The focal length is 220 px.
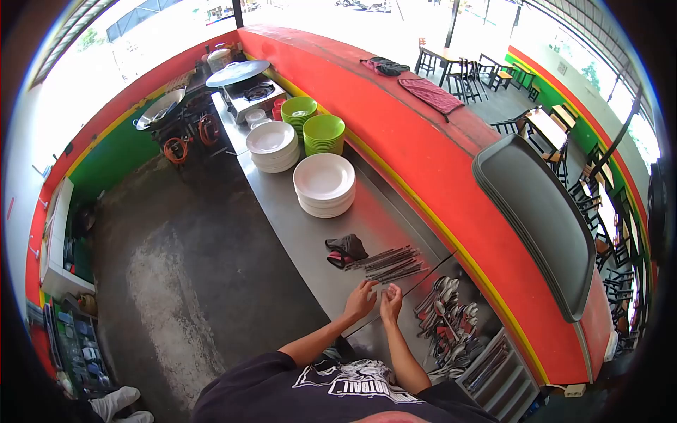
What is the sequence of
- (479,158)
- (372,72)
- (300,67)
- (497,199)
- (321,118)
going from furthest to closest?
(300,67) > (321,118) > (372,72) > (479,158) > (497,199)

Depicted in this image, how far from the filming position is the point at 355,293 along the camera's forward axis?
59.8 cm

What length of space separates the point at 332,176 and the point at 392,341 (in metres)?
0.588

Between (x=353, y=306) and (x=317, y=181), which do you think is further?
(x=317, y=181)

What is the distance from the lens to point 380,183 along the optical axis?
950 mm

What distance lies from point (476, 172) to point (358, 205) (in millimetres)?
548

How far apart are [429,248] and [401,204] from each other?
223 millimetres

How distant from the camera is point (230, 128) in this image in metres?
1.233

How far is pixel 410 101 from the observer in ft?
2.023

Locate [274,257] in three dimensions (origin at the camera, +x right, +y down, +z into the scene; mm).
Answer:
(-447, 330, 1510)

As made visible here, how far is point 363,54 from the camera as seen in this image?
0.860 m

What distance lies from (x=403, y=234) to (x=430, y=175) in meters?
0.271

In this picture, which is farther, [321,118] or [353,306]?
[321,118]

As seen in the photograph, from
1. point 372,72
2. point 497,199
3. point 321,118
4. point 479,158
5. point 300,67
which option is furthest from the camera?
point 300,67

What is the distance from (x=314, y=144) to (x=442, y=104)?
0.546m

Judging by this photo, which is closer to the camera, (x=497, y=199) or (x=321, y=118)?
(x=497, y=199)

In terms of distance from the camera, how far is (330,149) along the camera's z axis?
0.937 m

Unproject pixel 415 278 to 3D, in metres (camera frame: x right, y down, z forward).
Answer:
(0.294, 0.246, 0.741)

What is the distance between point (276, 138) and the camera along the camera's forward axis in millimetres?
908

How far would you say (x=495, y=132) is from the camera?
58.9 cm

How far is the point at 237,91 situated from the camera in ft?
4.147

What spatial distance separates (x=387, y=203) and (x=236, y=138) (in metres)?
0.954

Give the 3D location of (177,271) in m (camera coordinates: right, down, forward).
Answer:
(-1.423, 0.531, 1.500)
